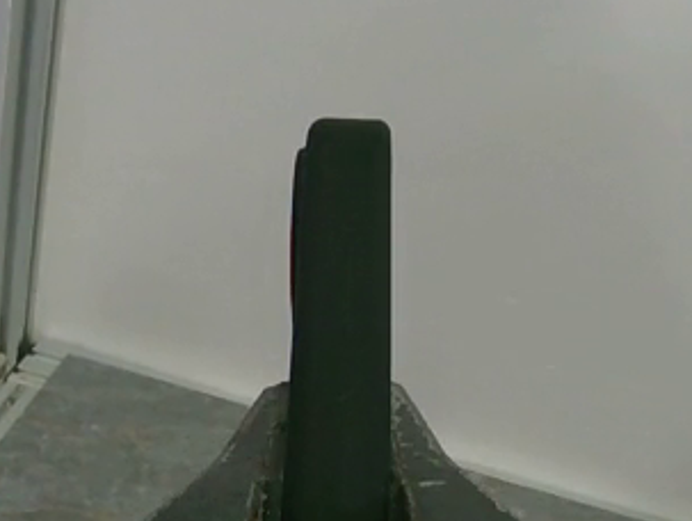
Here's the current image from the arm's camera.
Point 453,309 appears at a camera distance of 29.8 inches.
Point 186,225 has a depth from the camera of 29.8 inches.
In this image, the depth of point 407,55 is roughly 26.6 inches.
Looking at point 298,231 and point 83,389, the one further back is point 83,389.
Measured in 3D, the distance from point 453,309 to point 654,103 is 9.0 inches.
